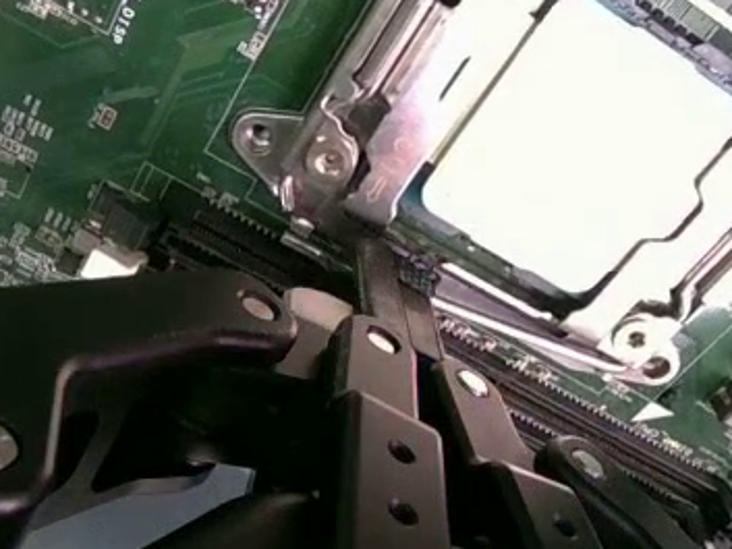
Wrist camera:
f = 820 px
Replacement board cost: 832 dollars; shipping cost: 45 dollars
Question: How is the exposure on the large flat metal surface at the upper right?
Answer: Overexposed, almost pure white

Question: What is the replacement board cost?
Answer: 832 dollars

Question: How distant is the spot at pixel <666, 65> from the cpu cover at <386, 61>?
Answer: Roughly 4.4 cm in a straight line.

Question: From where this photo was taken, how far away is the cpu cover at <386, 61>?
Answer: It's 13.6 cm away.

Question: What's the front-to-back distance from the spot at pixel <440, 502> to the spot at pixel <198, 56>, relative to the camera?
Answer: Estimated 5.6 cm.

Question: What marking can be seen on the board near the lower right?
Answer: There is a small white triangle printed on the green surface.

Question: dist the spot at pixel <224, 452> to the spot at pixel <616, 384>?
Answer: Roughly 9.9 cm in a straight line.

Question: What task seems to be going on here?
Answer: Working on a computer motherboard

